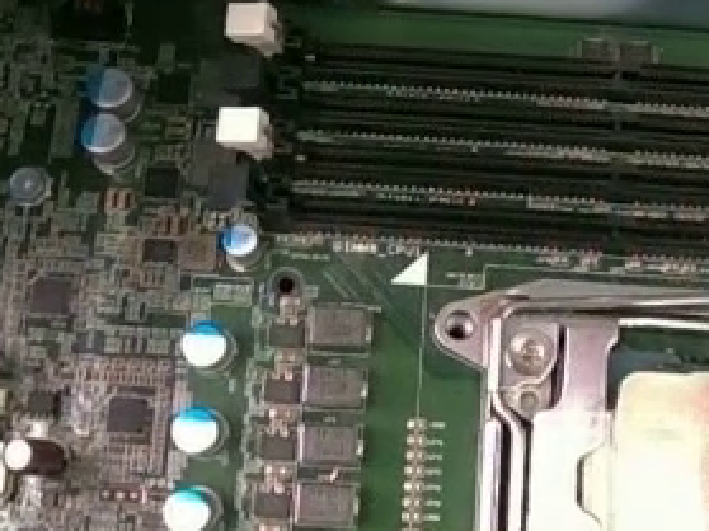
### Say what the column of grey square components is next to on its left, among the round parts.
It is next to a column of round capacitors with blue and white tops.

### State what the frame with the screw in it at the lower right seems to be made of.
It seems to be made of shiny metal.

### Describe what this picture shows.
A close-up of a green computer motherboard with black memory slots across the top, blue-marked cylindrical capacitors on the left, and a metal processor socket frame at the lower right.

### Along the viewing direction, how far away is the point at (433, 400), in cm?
18.1 cm

